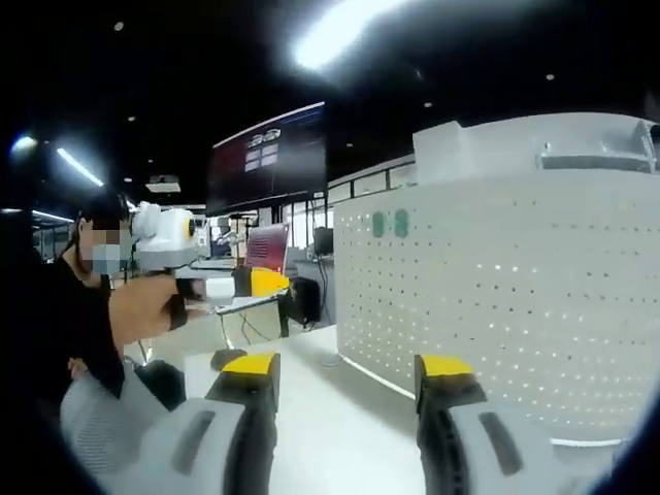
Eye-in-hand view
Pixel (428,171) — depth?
approx. 106.8 inches
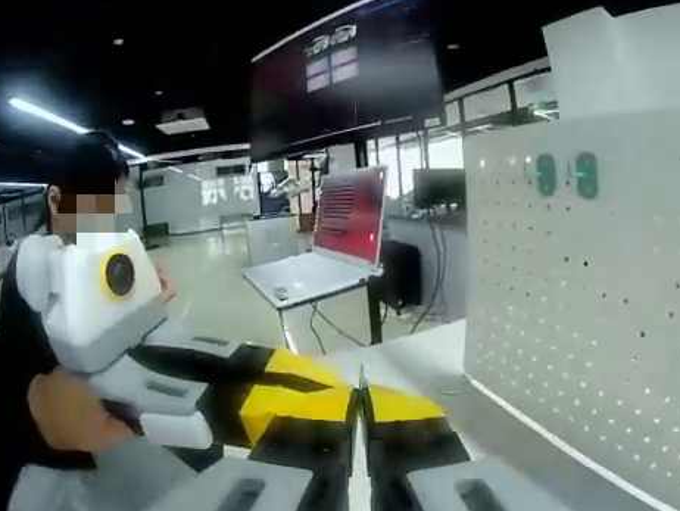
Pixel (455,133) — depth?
approx. 163.2 inches
